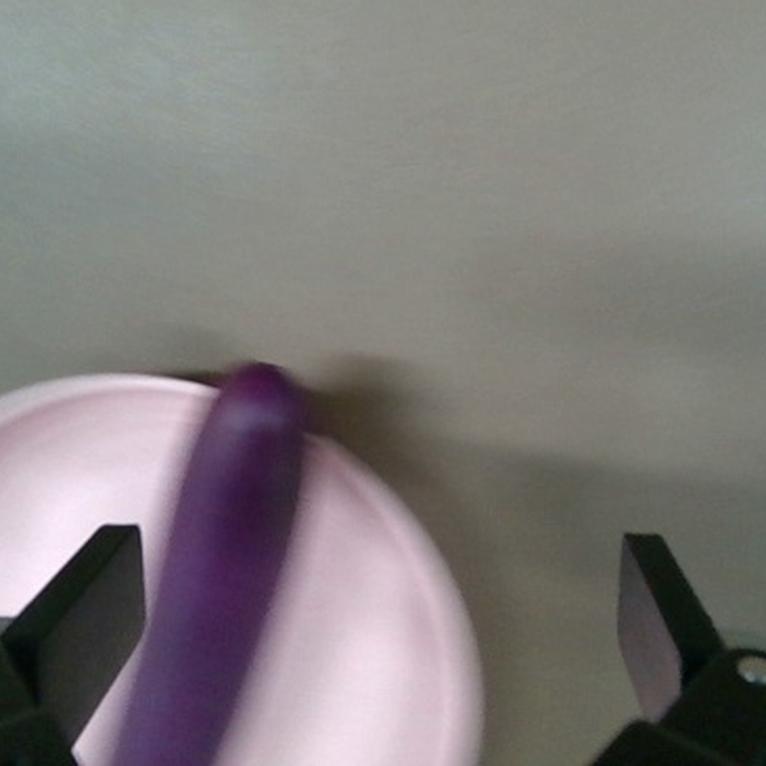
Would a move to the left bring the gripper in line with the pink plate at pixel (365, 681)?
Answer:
yes
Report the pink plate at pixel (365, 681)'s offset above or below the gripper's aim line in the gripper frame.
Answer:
down: 8 cm
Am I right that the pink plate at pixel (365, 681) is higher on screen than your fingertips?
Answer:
no
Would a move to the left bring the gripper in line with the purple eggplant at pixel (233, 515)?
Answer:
yes
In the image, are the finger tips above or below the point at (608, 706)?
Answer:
above
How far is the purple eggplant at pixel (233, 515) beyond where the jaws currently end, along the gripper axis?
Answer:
4 cm
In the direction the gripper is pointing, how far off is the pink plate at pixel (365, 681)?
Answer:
9 cm
